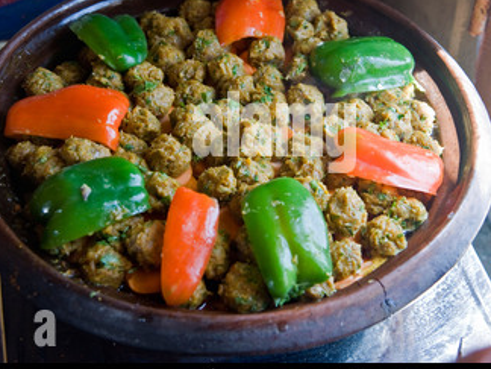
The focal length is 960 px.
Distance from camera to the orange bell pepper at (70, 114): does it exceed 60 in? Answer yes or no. no
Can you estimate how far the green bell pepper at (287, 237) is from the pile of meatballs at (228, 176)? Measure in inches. about 2.5 in
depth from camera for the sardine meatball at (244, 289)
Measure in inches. about 23.3 in
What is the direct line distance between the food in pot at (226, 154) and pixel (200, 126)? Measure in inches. about 1.0 in
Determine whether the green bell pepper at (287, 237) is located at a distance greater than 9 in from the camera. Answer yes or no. yes
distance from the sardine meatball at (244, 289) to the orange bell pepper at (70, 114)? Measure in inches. about 6.9 in
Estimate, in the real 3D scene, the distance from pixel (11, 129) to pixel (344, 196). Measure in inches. about 9.1 in
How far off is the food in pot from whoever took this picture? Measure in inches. about 25.9 in
